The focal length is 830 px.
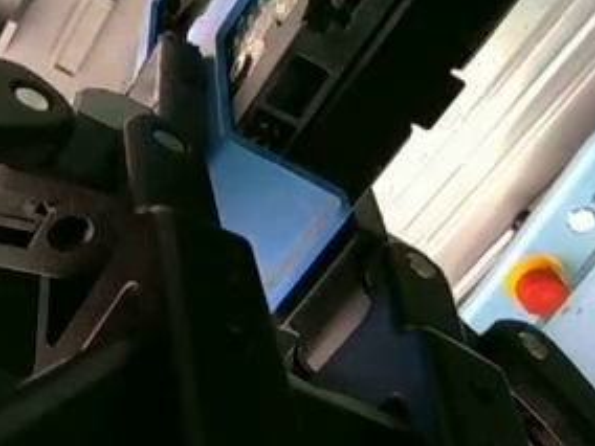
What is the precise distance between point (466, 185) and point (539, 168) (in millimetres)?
46

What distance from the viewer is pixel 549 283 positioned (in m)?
0.531

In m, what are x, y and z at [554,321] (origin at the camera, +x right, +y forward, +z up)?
(0.167, 0.573, -0.064)

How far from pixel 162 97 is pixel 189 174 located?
2.8 cm

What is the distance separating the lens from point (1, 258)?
0.102 metres

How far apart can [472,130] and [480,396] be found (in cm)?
44.4

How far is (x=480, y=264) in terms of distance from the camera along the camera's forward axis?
0.591 m

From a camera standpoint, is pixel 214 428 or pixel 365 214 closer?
pixel 214 428

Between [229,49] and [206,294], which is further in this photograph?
[229,49]

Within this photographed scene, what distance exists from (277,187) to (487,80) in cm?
40.3

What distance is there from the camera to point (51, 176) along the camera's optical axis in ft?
0.335

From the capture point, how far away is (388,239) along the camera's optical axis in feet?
0.455

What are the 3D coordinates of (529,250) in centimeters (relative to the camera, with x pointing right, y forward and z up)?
(14.1, 53.5, -1.6)

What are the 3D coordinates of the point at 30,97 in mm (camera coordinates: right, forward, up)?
(-35, 105, 17)

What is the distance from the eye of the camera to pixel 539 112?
0.528 m

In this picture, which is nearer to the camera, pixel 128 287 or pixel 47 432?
pixel 47 432

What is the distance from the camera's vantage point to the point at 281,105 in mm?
135

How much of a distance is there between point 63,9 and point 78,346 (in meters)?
0.391

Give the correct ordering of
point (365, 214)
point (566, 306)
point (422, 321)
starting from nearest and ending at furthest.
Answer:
1. point (422, 321)
2. point (365, 214)
3. point (566, 306)

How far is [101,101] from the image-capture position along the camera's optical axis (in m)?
0.124

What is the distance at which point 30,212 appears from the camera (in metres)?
0.103

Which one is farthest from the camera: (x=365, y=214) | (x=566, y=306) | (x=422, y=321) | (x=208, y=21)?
(x=566, y=306)

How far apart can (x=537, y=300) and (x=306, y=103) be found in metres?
0.430
